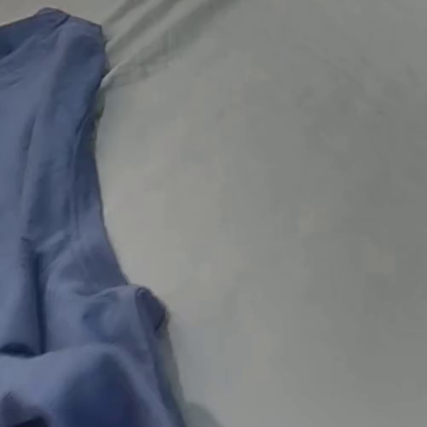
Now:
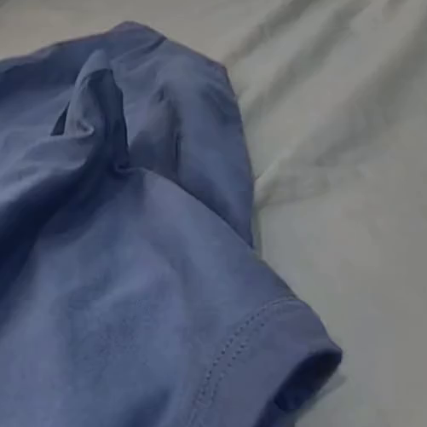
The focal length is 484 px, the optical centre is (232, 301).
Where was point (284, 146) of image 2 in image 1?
[130, 60]
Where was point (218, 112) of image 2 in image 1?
[94, 49]
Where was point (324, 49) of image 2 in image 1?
[170, 5]
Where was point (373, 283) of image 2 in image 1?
[159, 106]
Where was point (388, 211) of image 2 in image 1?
[176, 77]
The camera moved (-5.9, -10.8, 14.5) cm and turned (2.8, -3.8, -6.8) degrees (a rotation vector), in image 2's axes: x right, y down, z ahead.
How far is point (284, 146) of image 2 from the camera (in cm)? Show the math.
Same point in image 1: (130, 60)
Lens distortion: too large to triangulate
Depth by eye ≈ 21.6 cm
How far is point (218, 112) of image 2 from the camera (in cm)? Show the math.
Same point in image 1: (94, 49)
Lens distortion: too large to triangulate
Depth by eye ≈ 22.8 cm
